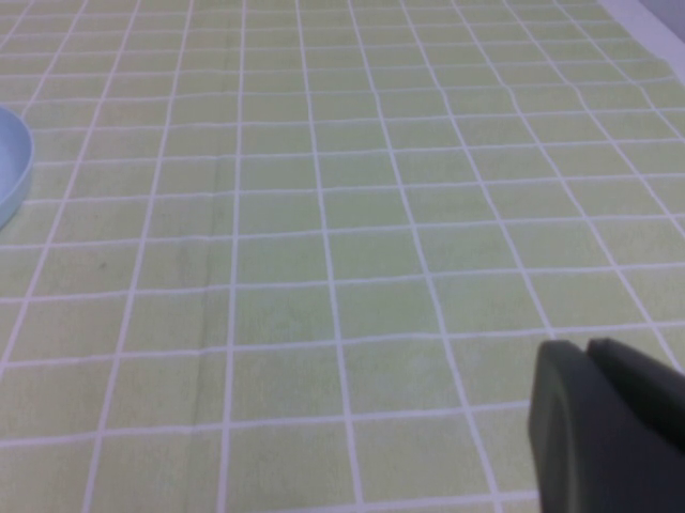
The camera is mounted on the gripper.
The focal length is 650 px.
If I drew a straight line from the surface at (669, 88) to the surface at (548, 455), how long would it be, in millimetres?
515 millimetres

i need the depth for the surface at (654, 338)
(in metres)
0.311 metres

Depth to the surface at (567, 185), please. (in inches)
16.1 inches

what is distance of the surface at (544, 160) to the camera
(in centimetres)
43.0 centimetres

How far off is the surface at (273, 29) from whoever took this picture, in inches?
23.4 inches

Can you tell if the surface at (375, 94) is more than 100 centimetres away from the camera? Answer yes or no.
no

